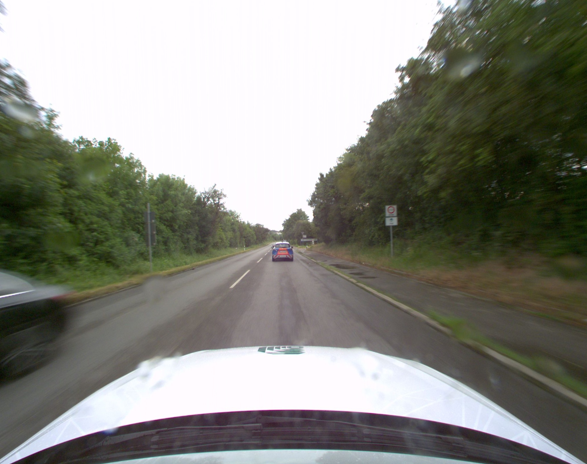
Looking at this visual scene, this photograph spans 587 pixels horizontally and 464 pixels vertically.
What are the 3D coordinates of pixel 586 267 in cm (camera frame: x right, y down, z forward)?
(606, 74, 617)

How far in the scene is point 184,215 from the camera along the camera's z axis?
103 feet

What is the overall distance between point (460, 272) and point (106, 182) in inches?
888

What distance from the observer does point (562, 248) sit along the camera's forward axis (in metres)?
6.98

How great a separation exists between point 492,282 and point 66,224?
16.4 meters

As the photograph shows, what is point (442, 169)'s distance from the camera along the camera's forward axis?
26.9ft

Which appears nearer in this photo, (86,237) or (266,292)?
(266,292)

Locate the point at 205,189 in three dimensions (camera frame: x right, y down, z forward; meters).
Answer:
(-12.03, -5.63, 37.13)

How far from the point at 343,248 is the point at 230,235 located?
37847 millimetres

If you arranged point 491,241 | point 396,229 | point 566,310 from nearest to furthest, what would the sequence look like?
point 566,310 → point 491,241 → point 396,229

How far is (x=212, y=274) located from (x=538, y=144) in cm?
1274

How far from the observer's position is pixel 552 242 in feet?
24.2

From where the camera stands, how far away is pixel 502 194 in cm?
1122

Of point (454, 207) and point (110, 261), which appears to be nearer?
point (454, 207)

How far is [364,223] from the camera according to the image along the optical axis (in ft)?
81.0

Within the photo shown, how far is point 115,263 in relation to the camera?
1496 centimetres

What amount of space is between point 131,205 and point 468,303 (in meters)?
21.2

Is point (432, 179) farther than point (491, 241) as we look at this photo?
No

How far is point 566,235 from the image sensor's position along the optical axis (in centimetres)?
729

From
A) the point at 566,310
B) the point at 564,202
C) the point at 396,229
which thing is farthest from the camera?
the point at 396,229

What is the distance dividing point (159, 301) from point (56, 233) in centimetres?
717

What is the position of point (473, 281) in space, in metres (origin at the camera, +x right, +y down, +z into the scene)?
(4.82, 1.32, 7.82)

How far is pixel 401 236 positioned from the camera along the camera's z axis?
17338mm
